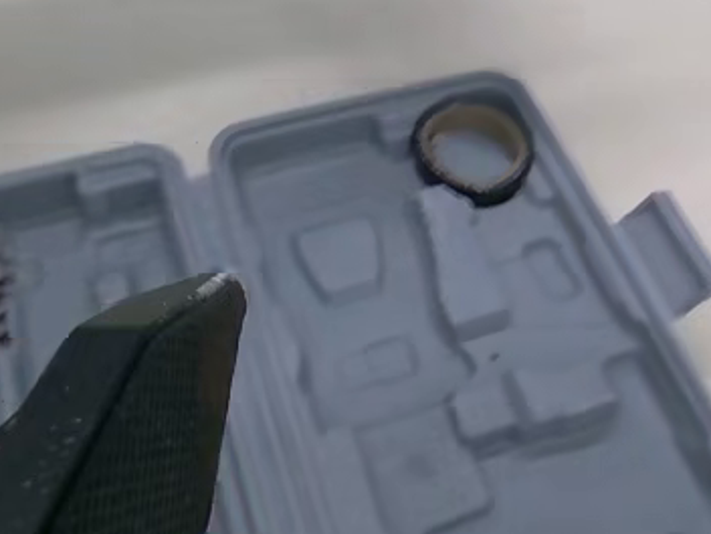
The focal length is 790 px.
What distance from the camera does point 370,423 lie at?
0.235 meters

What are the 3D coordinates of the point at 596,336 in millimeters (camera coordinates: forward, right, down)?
(244, 76, 22)

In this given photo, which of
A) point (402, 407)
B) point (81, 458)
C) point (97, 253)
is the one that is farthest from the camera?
point (97, 253)

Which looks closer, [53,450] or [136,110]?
[53,450]

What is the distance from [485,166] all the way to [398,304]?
6.4cm

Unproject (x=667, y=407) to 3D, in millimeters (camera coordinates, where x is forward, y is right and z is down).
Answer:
(232, 95, 43)

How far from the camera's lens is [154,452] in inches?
2.97

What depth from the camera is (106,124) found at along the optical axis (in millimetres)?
308

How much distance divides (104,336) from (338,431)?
0.160m

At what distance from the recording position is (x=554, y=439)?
23.0 centimetres

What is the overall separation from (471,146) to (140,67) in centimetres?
13.6

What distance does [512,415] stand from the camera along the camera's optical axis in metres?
0.231

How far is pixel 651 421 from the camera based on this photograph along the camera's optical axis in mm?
231

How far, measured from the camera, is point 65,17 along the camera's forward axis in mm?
340

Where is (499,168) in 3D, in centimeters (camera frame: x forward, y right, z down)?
(28.1, 5.2, -3.5)

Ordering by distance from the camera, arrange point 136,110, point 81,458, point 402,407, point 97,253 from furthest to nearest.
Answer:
1. point 136,110
2. point 97,253
3. point 402,407
4. point 81,458

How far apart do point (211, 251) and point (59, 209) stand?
57 mm

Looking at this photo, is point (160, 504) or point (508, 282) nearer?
point (160, 504)

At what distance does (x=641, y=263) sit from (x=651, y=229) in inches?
0.46

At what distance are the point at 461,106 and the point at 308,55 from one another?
72 mm

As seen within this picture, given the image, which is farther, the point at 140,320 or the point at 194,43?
the point at 194,43

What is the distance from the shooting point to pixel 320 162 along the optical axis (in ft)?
0.937

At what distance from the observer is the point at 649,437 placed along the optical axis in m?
0.229
